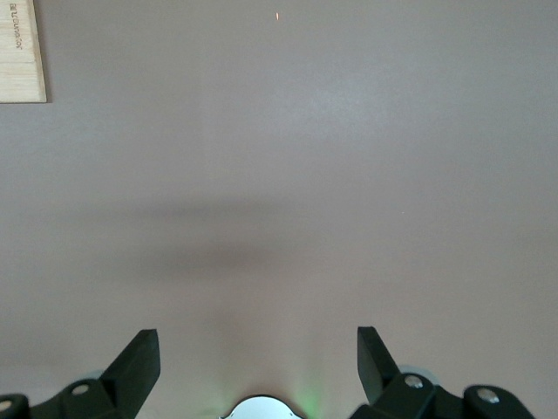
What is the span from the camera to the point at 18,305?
677 mm

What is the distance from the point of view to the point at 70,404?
0.10 m

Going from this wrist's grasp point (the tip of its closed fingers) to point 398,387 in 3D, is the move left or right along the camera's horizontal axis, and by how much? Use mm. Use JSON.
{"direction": "right", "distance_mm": 47}

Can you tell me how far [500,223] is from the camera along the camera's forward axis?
63.4 centimetres

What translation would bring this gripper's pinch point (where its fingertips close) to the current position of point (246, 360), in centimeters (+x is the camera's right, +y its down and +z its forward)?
(-6.1, 24.8, 53.0)

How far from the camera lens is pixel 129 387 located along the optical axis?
4.74 inches

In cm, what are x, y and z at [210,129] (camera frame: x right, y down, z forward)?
(-12.7, -14.6, 60.8)

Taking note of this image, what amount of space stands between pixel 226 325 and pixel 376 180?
0.41m

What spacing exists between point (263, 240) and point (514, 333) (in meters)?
0.54

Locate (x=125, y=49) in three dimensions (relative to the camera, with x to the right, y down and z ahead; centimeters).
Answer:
(-27.1, -28.2, 58.4)

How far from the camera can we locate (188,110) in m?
0.60

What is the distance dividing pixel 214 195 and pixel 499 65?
21.81 inches

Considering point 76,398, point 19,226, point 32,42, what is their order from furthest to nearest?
point 19,226 > point 32,42 > point 76,398

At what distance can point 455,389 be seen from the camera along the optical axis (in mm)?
702

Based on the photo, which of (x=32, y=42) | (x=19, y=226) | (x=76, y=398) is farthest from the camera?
(x=19, y=226)

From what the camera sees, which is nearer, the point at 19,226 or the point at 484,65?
the point at 484,65

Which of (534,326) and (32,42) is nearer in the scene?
(32,42)

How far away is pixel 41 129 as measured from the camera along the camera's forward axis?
2.004 feet

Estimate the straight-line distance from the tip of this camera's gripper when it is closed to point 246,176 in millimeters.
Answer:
478

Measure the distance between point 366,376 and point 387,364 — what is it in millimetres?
20

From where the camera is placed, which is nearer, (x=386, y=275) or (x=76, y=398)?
(x=76, y=398)

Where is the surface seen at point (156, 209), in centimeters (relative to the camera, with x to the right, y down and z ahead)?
(-23.6, -0.3, 63.7)

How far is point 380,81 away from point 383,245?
0.30 m

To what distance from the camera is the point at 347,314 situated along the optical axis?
0.67 meters

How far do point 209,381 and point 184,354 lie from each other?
8.0 cm

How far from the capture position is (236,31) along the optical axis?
0.58 metres

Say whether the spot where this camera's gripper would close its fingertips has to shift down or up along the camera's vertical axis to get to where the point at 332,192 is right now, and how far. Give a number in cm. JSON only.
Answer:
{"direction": "up", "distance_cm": 9.4}
